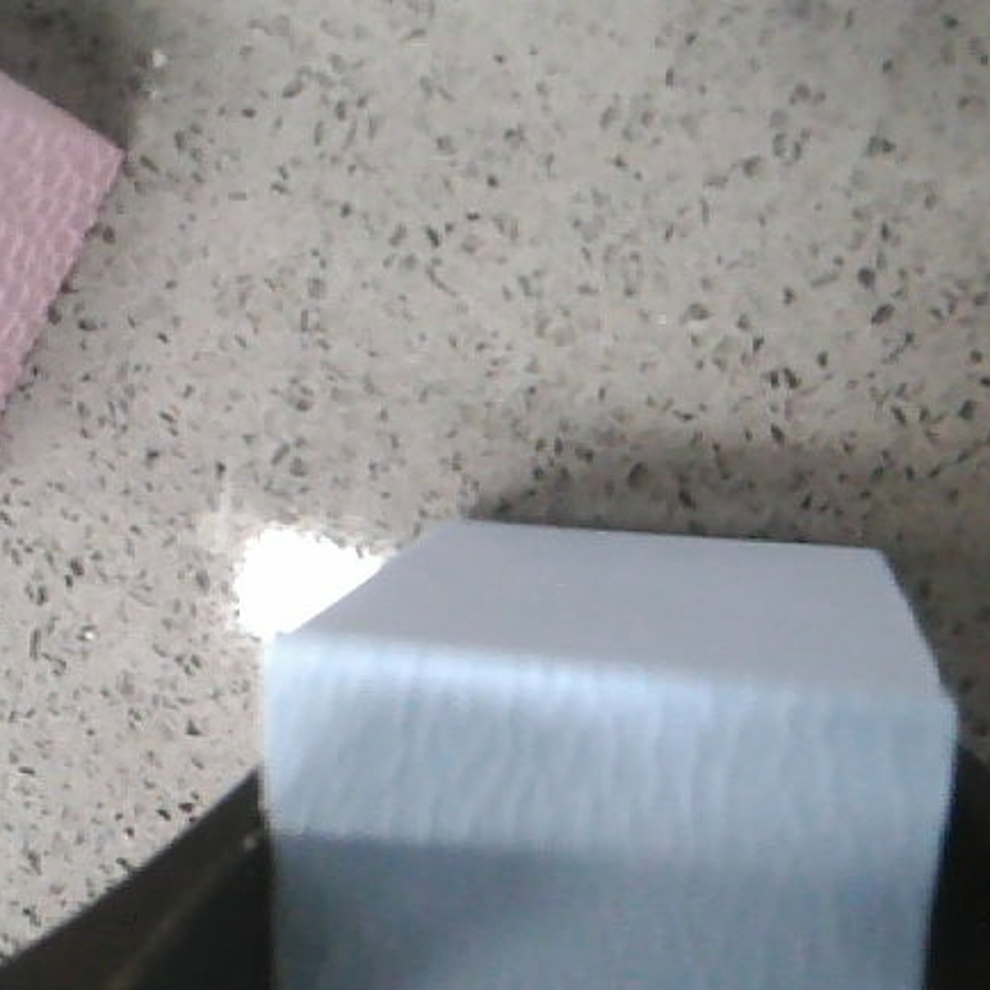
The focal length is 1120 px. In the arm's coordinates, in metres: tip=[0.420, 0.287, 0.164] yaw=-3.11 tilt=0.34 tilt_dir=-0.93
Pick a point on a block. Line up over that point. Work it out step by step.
Block: at (601, 778)
Where the gripper would land: (633, 829)
Gap right in the image ≈ 0.000 m
Gap up in the image ≈ 0.011 m
Image right, in the arm's axes = (cos(yaw), sin(yaw)) = (cos(-3.11), sin(-3.11)) = (-1.000, -0.032)
Image up, in the arm's axes = (-sin(yaw), cos(yaw)) = (0.032, -1.000)
Move = gap right × image right + gap up × image up = 0.000 × (-1.000, -0.032) + 0.011 × (0.032, -1.000) = (0.000, -0.011) m
New position = tip + move = (0.420, 0.287) + (0.000, -0.011) = (0.420, 0.276) m
Length of the move = √(0.000² + (-0.011)²) = 0.011 m
Lined up before the move (within 0.02 m)? 0.011 < 0.02, so yes
